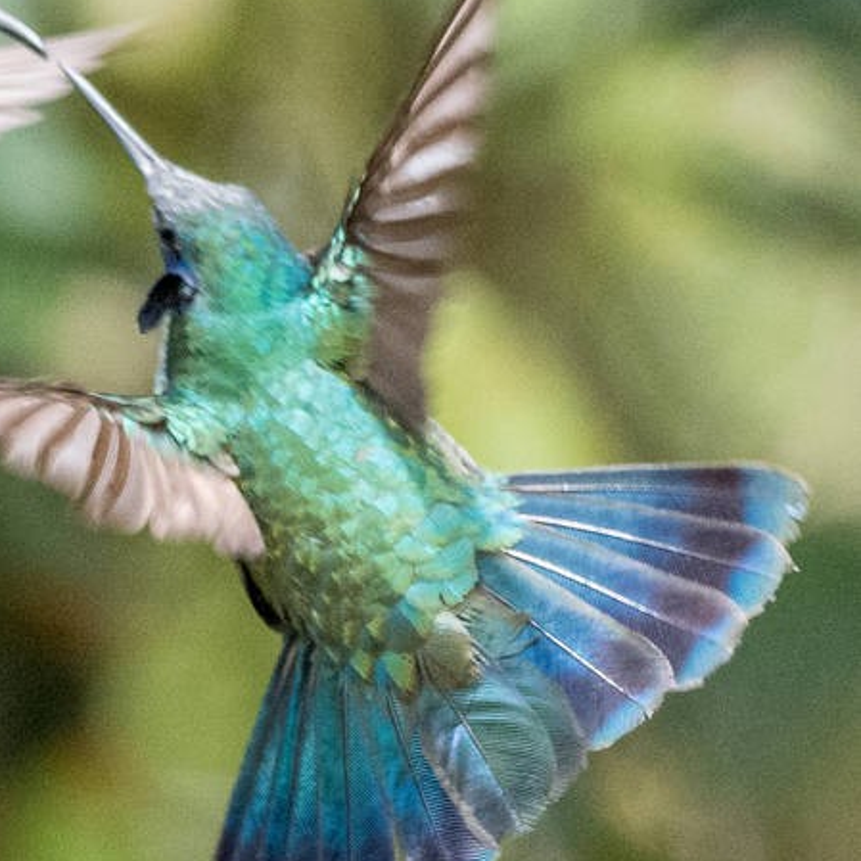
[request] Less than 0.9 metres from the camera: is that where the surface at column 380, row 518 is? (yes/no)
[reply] yes
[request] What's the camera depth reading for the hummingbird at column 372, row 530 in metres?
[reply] 0.510
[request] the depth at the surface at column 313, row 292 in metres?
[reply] 0.494
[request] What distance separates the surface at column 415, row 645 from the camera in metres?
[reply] 0.510
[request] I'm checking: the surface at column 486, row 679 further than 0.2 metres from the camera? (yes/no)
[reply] yes
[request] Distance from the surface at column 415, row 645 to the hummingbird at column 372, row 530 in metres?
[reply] 0.018
